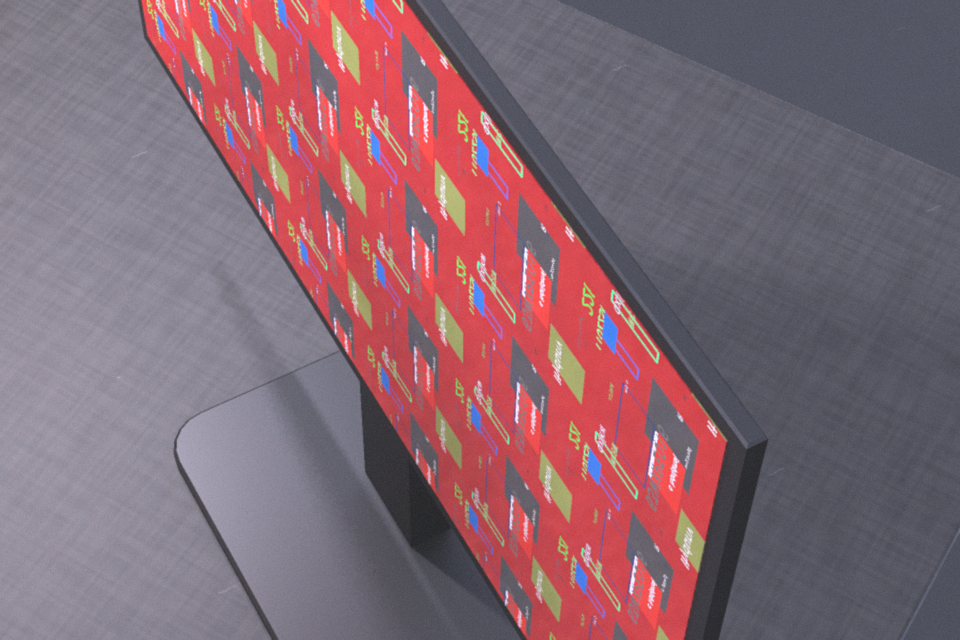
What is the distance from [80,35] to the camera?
136.3 cm

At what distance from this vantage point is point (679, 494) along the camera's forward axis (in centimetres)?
69.4

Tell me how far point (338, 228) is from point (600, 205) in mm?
361

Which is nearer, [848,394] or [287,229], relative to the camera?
[287,229]

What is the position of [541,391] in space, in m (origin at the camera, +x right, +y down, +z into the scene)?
(0.023, 0.027, 0.783)

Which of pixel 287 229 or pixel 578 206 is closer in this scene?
pixel 578 206

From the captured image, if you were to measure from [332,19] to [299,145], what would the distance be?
13.6cm

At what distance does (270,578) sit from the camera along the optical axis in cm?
112.3

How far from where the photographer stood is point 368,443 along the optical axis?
3.692 feet

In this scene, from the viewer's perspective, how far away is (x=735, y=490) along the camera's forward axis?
2.128ft

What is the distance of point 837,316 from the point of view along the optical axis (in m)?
1.242

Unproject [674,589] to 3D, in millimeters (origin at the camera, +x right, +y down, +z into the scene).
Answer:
(70, 97, 738)

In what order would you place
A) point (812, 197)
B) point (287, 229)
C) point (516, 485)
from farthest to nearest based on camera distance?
point (812, 197), point (287, 229), point (516, 485)

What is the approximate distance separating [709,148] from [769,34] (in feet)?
3.423

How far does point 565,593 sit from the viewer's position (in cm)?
86.4

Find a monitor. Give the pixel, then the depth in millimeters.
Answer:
[447,354], 878 millimeters

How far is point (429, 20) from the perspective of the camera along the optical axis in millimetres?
728

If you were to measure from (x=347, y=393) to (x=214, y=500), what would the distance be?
102 mm
